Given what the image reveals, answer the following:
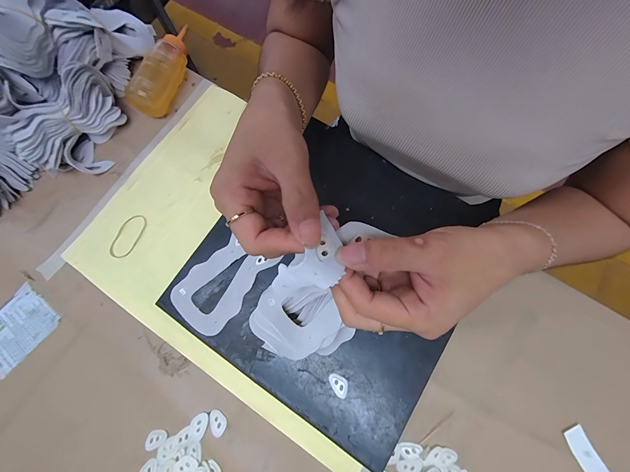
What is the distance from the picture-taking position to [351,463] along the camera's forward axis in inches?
11.84

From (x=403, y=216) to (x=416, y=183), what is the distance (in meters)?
0.048

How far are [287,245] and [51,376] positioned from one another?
0.373 metres

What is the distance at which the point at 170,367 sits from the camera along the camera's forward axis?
0.335 metres

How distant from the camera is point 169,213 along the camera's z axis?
38.4 cm

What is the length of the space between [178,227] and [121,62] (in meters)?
0.264

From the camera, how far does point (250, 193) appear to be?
17.5 centimetres

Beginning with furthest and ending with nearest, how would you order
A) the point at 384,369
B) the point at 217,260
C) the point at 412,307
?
the point at 217,260 → the point at 384,369 → the point at 412,307

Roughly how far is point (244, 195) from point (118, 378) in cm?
31.5

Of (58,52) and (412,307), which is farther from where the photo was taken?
(58,52)

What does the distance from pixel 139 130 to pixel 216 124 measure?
0.363 feet

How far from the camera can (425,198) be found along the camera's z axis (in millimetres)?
355

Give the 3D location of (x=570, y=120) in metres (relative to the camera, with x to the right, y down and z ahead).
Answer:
(0.171, -0.077, 0.193)

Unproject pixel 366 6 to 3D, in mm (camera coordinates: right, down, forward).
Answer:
(38, -170, 213)

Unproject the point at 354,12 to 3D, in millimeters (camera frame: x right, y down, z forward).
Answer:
(30, -170, 219)

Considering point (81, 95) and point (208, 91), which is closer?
point (81, 95)

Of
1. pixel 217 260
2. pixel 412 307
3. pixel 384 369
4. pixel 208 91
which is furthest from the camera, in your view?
pixel 208 91

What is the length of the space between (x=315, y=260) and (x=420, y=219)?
22.3cm

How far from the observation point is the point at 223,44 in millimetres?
1367

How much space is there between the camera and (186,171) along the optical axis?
0.397m

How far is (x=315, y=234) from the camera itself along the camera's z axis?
168 mm

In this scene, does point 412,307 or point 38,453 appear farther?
point 38,453

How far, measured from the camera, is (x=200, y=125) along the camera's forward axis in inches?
16.43
